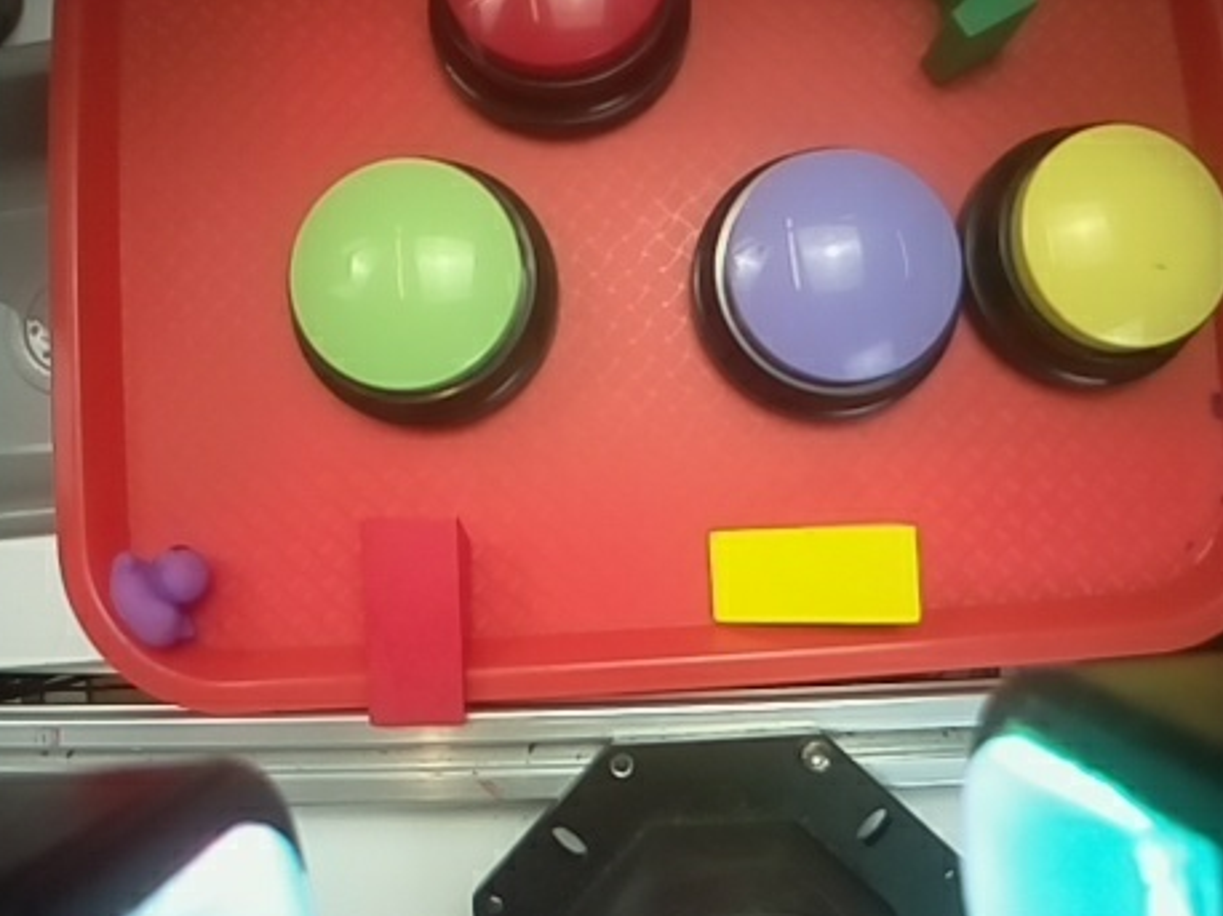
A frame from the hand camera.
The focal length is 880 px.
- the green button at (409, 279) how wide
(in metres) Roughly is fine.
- 0.08 metres
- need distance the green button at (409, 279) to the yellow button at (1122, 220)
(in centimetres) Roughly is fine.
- 23 centimetres
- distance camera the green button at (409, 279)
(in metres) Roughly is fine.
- 0.28 metres
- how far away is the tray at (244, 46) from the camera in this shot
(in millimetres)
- 316 millimetres
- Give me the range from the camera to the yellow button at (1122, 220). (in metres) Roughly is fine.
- 0.28 metres
